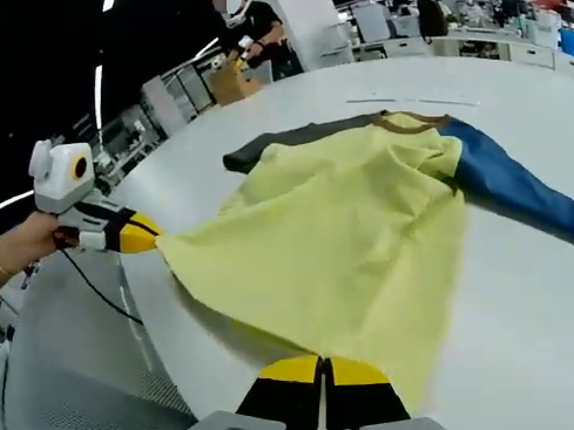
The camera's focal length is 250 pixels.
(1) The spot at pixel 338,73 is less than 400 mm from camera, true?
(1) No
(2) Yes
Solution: 1
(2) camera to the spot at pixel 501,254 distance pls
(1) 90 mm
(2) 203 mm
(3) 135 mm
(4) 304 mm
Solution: 3
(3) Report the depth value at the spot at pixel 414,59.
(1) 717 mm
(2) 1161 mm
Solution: 1
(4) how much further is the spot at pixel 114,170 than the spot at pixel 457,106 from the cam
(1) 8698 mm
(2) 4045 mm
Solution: 2
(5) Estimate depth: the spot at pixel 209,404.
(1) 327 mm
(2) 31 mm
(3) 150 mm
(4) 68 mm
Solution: 3
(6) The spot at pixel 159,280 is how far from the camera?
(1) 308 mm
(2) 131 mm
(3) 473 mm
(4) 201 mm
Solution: 1
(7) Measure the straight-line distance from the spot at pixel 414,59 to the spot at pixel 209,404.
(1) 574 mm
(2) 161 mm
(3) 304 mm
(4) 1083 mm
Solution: 4
